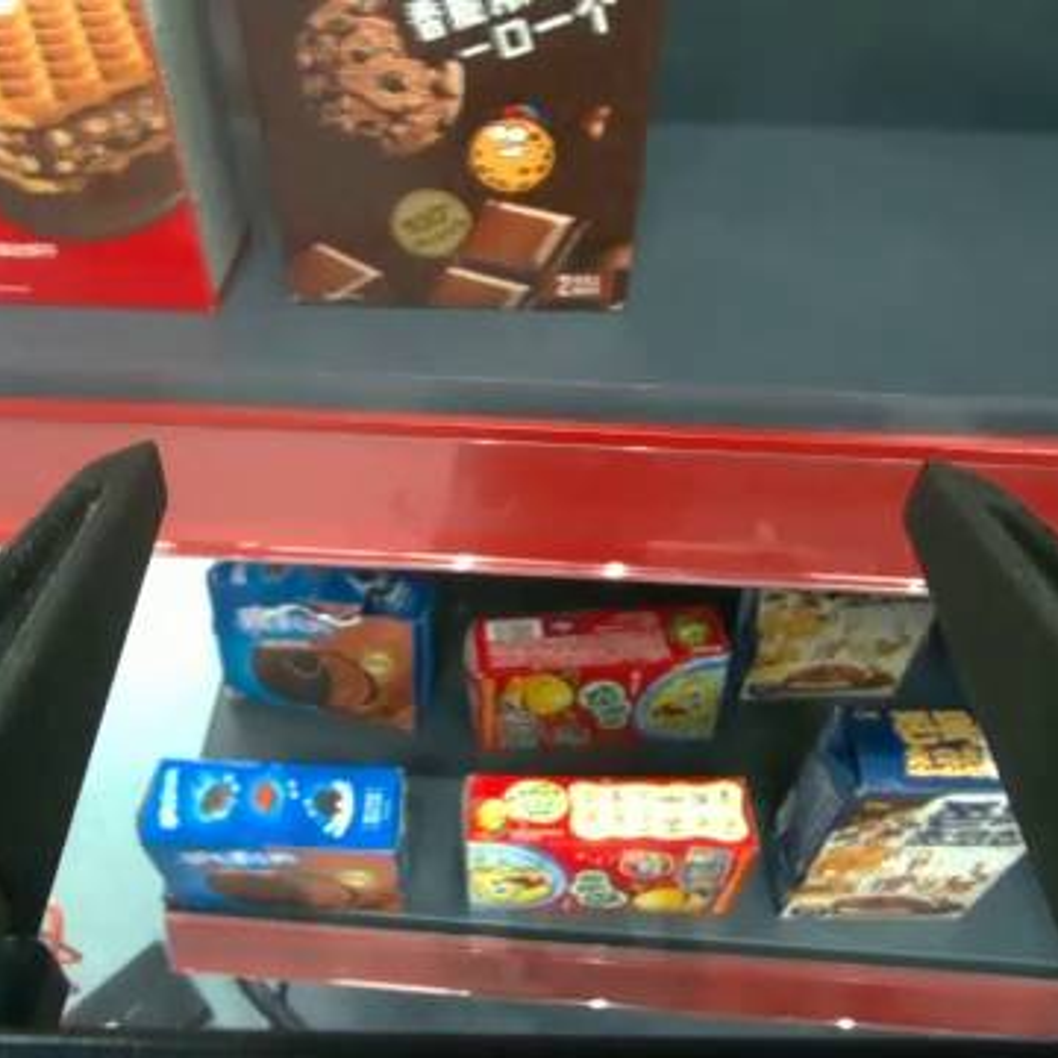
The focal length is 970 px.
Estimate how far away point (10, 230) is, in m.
0.245
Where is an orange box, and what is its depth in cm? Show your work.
Pixel: (580, 841)
Edge pixels: (467, 842), (755, 847)
Apparent size = sqrt((755 - 467)^2 + (847 - 842)^2) = 288 px
Real size: about 14.9 cm
Distance from the camera = focal length * real size / apparent size = 970 * 14.9 / 288 = 50.2 cm
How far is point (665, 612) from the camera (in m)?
0.583
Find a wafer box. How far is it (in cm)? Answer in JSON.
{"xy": [4, 119], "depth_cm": 22.4}
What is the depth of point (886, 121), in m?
0.312
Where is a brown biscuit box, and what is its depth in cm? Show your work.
Pixel: (454, 107)
Edge pixels: (268, 154), (645, 154)
Apparent size = 645 - 268 = 377 px
Real size: about 8.8 cm
Distance from the camera = focal length * real size / apparent size = 970 * 8.8 / 377 = 22.6 cm
